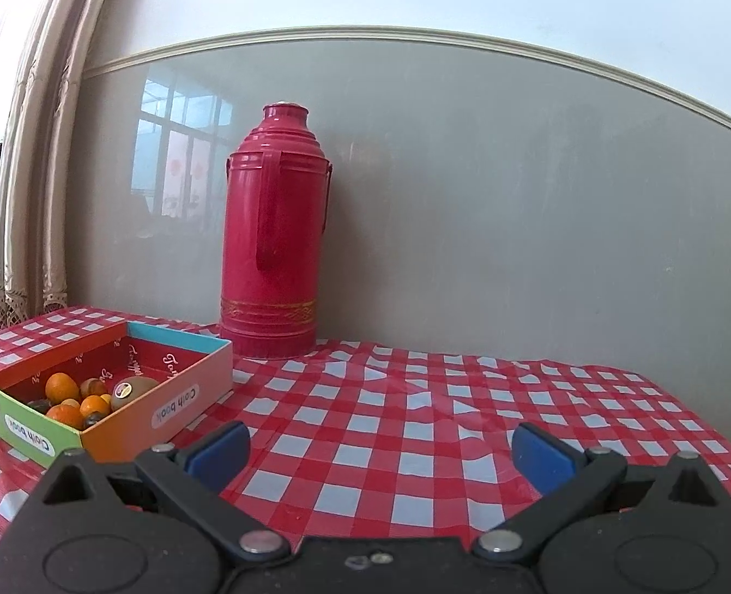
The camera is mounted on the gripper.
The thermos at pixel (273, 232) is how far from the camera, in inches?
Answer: around 20.0 inches
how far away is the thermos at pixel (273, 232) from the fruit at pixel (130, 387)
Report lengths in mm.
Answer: around 265 millimetres
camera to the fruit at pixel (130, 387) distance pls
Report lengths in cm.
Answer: around 32.1 centimetres
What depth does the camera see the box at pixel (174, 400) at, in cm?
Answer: around 32.5 centimetres
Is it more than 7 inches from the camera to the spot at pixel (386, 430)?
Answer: yes
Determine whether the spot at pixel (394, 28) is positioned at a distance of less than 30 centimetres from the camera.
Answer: no
